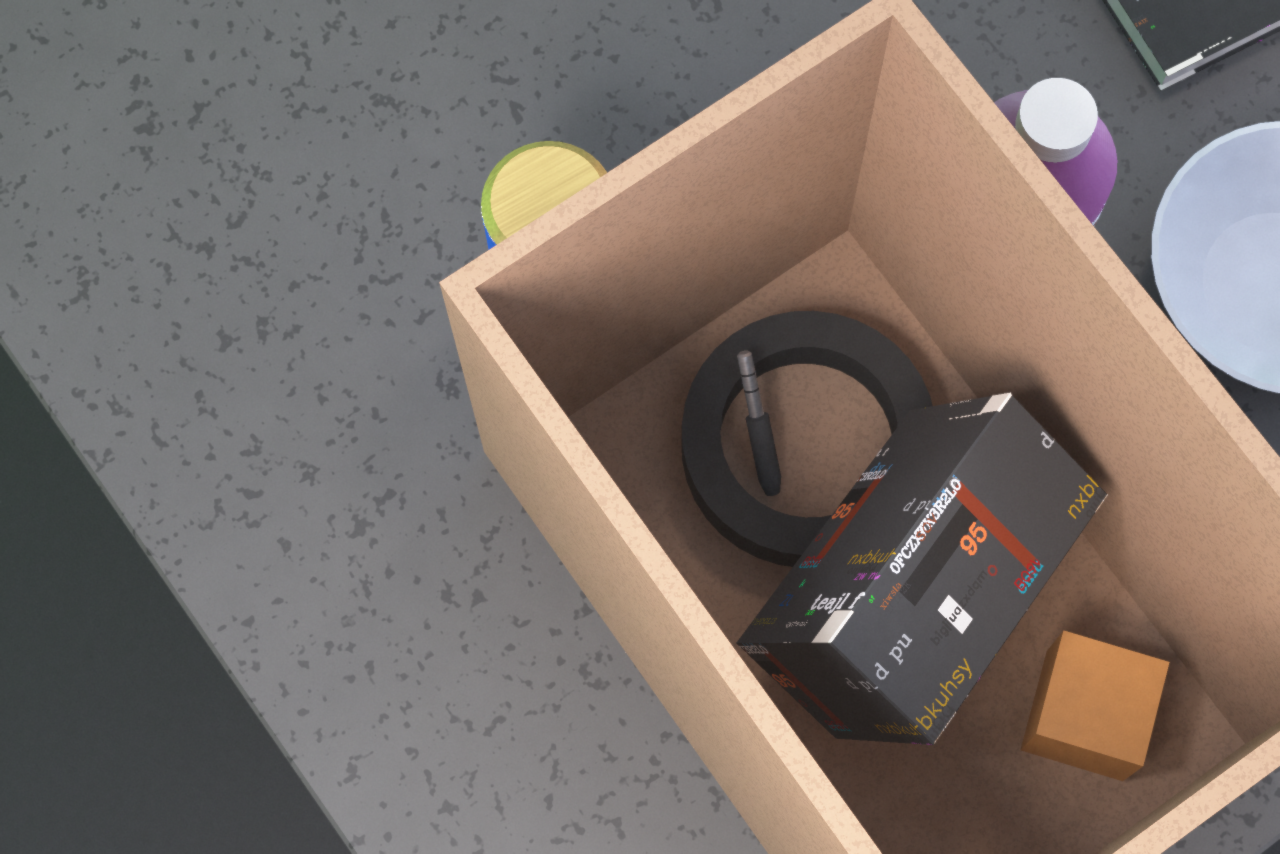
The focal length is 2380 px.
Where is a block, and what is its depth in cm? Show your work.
Position in the image: (1095, 706)
Opposite edges: (1036, 689), (1153, 723)
Apparent span = √((1153 - 1036)² + (723 - 689)²) = 122 px
Real span ≈ 4.9 cm
Depth = focal length · real span / apparent span = 2380 · 4.9 / 122 = 95.6 cm
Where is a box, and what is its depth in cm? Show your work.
Position in the image: (924, 571)
Opposite edges: (816, 718), (1037, 422)
Apparent span = √((1037 - 816)² + (718 - 422)²) = 369 px
Real span ≈ 14.7 cm
Depth = focal length · real span / apparent span = 2380 · 14.7 / 369 = 94.8 cm
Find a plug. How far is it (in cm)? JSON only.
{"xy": [759, 429], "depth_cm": 101.7}
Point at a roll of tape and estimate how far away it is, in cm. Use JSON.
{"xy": [770, 353], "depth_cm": 102.9}
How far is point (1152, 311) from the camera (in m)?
0.829
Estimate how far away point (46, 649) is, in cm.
169.4
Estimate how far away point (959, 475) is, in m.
0.909
